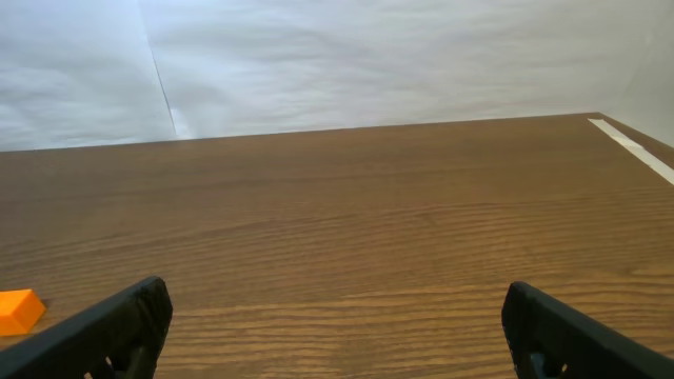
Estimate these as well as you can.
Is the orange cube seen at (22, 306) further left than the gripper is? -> yes
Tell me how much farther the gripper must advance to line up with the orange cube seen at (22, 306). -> Roughly 10.0 cm ahead of the tips.
